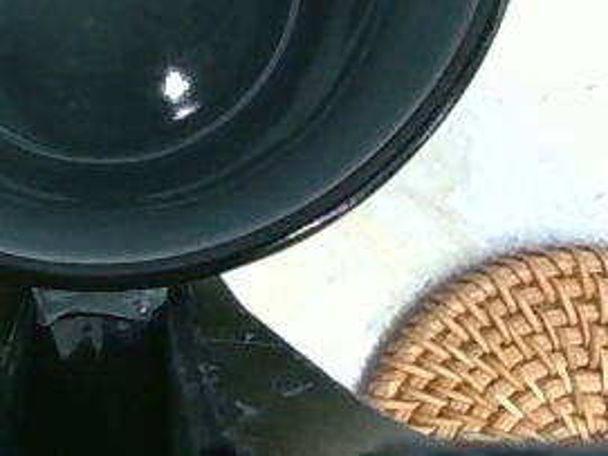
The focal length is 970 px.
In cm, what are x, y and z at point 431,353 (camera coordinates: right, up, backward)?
(2.5, -2.5, -21.2)

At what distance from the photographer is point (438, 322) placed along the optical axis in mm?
211

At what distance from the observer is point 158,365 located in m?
0.112

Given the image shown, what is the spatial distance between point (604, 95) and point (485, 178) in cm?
3.1

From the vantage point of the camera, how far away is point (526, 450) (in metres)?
0.039

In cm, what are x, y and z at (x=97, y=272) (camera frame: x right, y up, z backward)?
(-2.2, -0.5, -10.1)

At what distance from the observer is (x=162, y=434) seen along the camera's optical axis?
115mm

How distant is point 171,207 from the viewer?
0.404 ft

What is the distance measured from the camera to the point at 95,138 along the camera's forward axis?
0.466ft

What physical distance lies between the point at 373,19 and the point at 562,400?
0.119m

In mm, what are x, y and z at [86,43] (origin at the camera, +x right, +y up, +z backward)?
(-32, 27, -140)

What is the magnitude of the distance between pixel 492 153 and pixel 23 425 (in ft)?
0.442

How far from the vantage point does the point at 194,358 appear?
9.5 centimetres

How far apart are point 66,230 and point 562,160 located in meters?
0.135

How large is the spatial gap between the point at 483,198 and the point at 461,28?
0.111 meters

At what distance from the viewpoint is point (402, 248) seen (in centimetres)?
21.3

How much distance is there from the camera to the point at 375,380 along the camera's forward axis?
0.212 m
